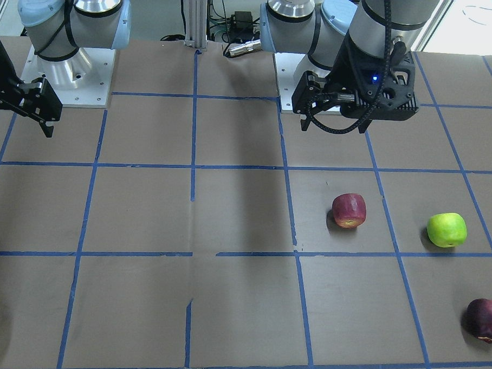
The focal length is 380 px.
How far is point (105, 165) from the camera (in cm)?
96.1
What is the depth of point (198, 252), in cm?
85.5
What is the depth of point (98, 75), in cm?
109.7
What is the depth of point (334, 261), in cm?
86.0
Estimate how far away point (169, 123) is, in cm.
103.6
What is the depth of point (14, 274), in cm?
80.7
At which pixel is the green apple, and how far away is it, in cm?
(444, 230), 84.0 cm
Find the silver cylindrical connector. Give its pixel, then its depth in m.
(247, 46), 1.175 m
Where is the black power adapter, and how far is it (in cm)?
(241, 30), 222.4 cm
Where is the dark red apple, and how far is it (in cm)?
(489, 320), 74.6 cm
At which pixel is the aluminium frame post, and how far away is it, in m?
(195, 32), 1.149 m
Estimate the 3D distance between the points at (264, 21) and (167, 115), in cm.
34.9
